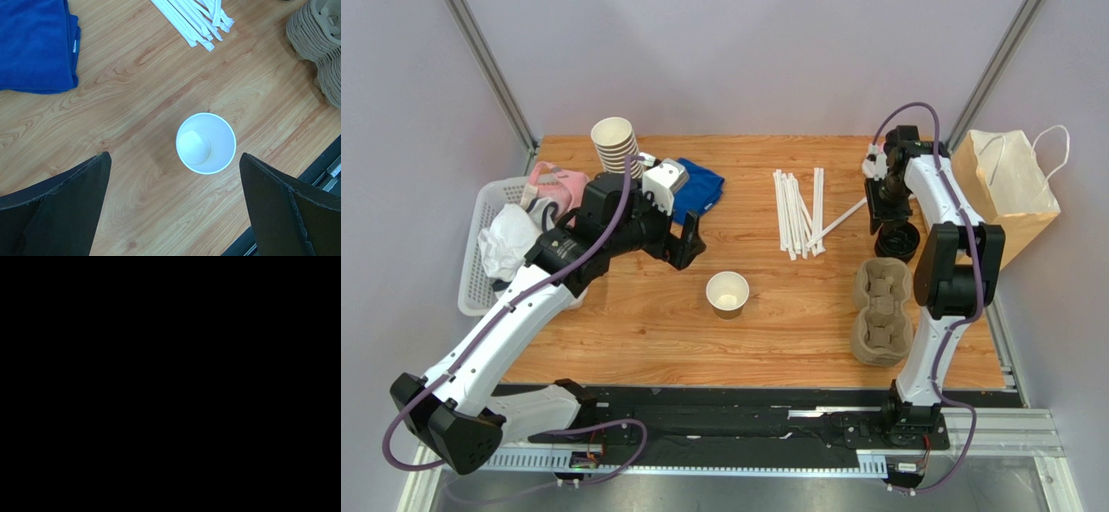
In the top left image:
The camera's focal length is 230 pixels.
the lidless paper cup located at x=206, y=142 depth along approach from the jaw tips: 6.7 in
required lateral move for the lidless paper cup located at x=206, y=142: right
